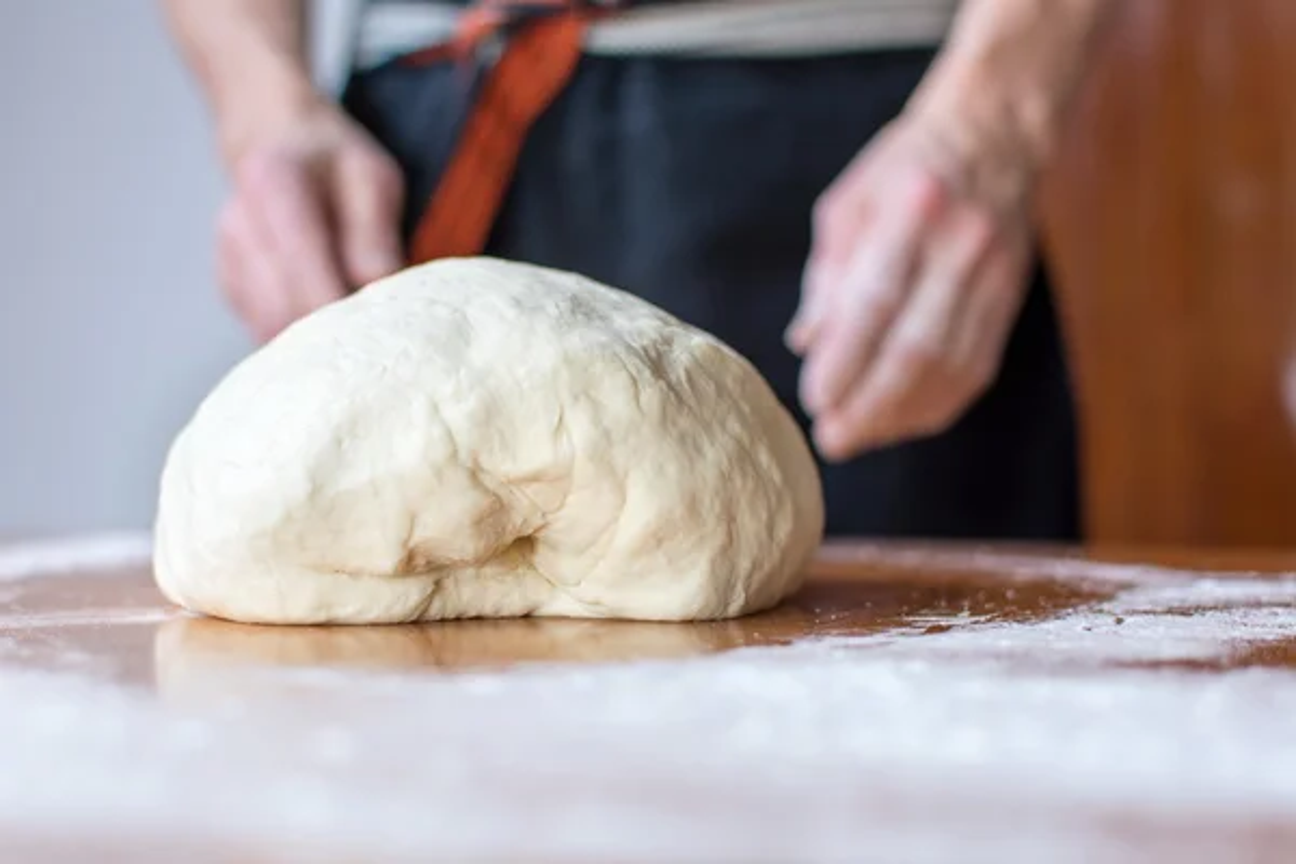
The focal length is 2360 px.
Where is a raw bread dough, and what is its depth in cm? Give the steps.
Position in the image: (487, 461)
Edge pixels: (163, 474), (811, 461)
Size in pixels = √((811 - 163)² + (474 - 461)²) = 648 px
True size ≈ 25.0 cm
Depth = focal length · true size / size in pixels = 2360 · 25.0 / 648 = 91.0 cm
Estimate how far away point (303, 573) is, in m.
0.905
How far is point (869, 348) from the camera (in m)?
1.197
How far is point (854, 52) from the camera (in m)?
1.334
